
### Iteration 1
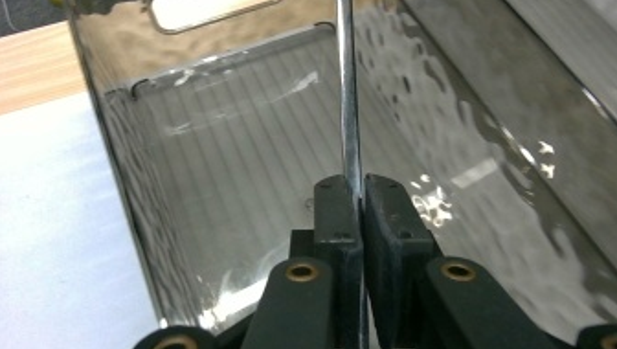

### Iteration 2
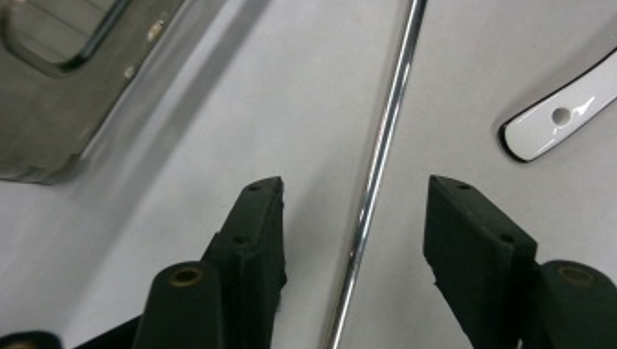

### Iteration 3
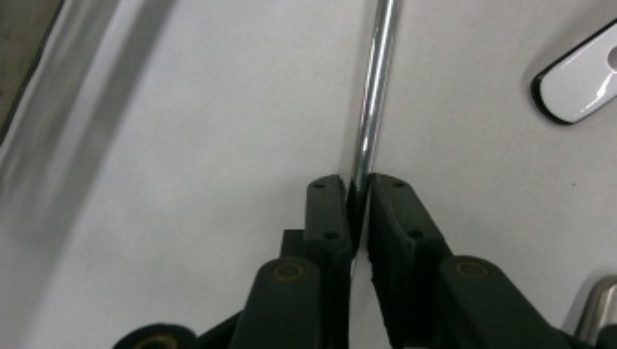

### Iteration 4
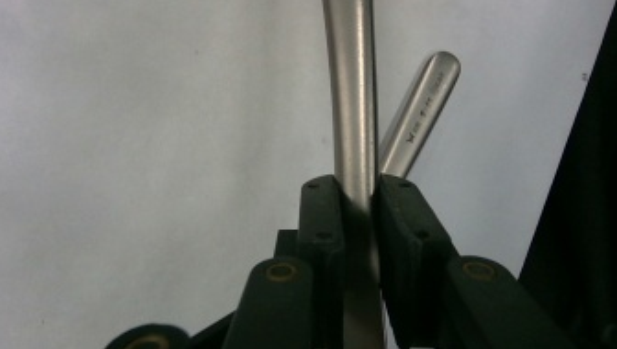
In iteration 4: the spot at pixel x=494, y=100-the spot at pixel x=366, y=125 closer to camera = spot at pixel x=366, y=125
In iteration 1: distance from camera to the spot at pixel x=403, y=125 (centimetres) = 24.7
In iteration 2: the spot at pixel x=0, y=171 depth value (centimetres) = 10.5
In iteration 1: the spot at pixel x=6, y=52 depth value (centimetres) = 30.3
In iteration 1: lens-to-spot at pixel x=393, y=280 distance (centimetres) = 7.5
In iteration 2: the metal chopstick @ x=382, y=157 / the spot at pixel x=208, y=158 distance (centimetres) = 6.2
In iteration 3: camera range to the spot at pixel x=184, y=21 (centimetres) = 10.7
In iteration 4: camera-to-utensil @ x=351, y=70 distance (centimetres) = 8.9
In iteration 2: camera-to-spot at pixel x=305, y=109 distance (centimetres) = 14.3
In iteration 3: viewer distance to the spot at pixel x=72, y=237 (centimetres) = 10.9
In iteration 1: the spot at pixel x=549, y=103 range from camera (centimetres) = 19.4
